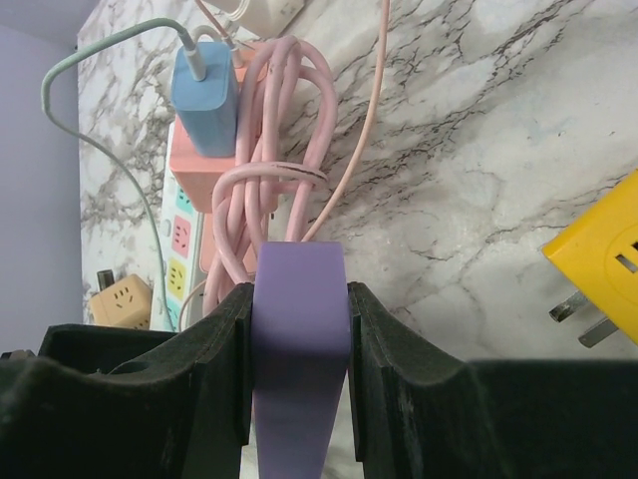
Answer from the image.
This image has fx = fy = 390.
Query: how far between the point at (321, 41) and the point at (175, 224)
[cm] Roughly is fine. Tell me briefly.
Result: Somewhere around 21 cm.
Query: which is nearer, the point at (517, 227) or the point at (175, 224)
Tell me briefly.
Result: That would be the point at (517, 227).
Query: i need the depth for the point at (322, 156)
[cm] Roughly is fine. Tell me briefly.
Result: That's 21 cm.
Query: The point at (517, 227) from the point at (322, 156), distance (cm)? Roughly is fine. Tell me briefly.
Result: It comes to 11 cm.
